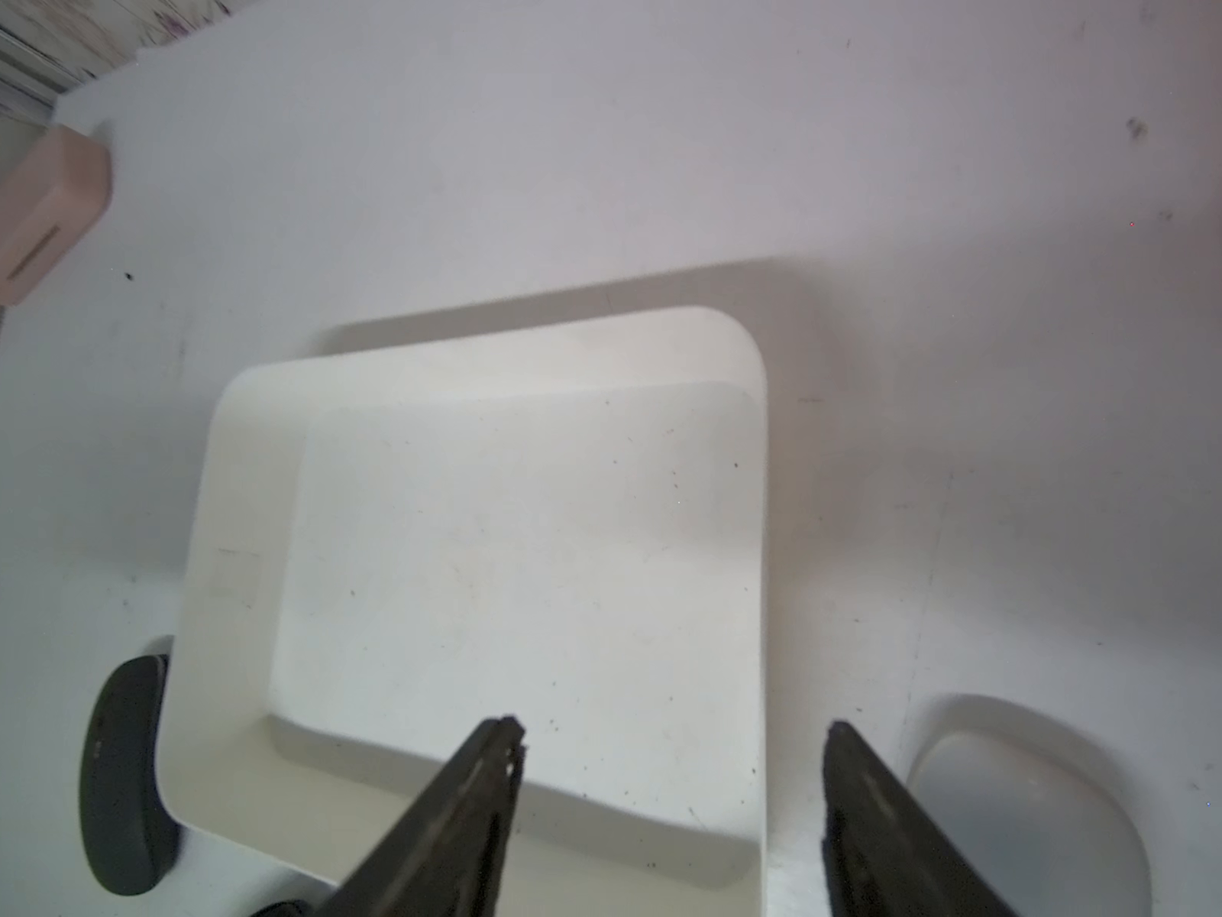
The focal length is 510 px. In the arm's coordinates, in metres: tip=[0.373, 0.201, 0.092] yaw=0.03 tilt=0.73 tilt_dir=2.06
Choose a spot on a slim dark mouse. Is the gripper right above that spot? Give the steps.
Slim dark mouse: pixel (132, 835)
Where the gripper would land: (749, 661)
Gap right in the picture ≈ -0.315 m
Gap up in the picture ≈ -0.101 m
Picture right, in the arm's axes = (cos(yaw), sin(yaw)) = (cos(0.03), sin(0.03)) = (1.000, 0.030)
Picture up, in the arm's axes = (-sin(yaw), cos(yaw)) = (-0.030, 1.000)
Move = gap right · picture right + gap up · picture up = -0.315 · (1.000, 0.030) + (-0.101) · (-0.030, 1.000) = (-0.312, -0.110) m
New position = tip + move = (0.373, 0.201) + (-0.312, -0.110) = (0.061, 0.091) m
Length of the move = √((-0.312)² + (-0.110)²) = 0.331 m
Lined up (within 0.02 m)? 0.331 ≥ 0.02, so no
